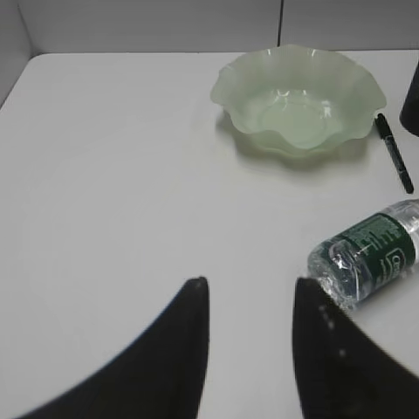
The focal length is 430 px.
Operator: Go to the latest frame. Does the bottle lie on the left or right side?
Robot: right
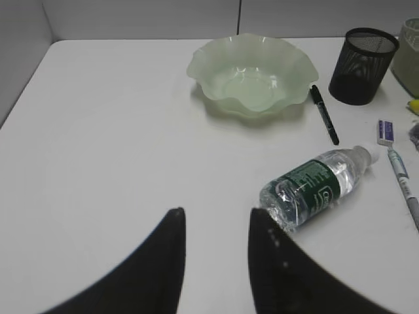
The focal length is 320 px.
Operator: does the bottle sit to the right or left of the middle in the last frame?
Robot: right
